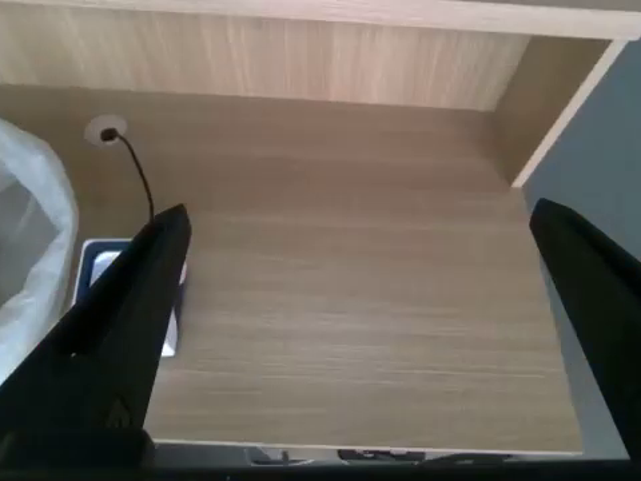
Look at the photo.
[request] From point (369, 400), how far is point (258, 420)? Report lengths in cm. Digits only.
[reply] 11.5
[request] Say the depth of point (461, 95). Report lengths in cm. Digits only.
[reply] 64.3
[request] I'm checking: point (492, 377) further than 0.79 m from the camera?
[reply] no
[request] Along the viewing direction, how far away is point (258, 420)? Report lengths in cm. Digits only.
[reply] 43.7
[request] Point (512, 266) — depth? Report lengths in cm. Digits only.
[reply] 54.0
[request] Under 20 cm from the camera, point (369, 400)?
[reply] no
